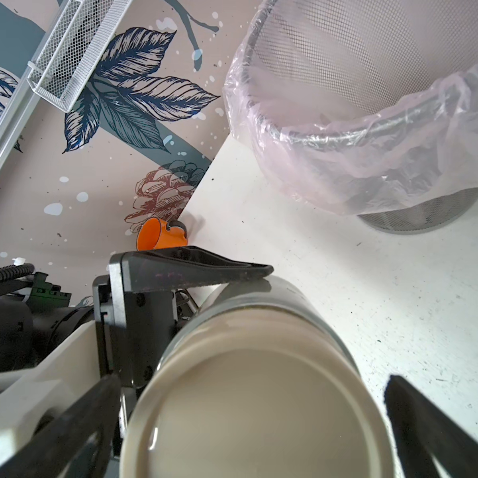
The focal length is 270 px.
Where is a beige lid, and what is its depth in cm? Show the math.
Position in the image: (249, 417)
Endpoints: (144, 392), (368, 392)
Size in the image = 368 - 144 = 224 px
True size ≈ 6.6 cm
Depth = focal length · true size / size in the image = 270 · 6.6 / 224 = 8.0 cm
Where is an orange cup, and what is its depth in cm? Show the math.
Position in the image: (162, 234)
Endpoints: (138, 235), (186, 230)
Size in the image = √((186 - 138)² + (235 - 230)²) = 48 px
True size ≈ 11.5 cm
Depth = focal length · true size / size in the image = 270 · 11.5 / 48 = 64.7 cm
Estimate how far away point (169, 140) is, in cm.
67.4
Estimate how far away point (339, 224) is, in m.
0.451
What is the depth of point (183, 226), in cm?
63.0
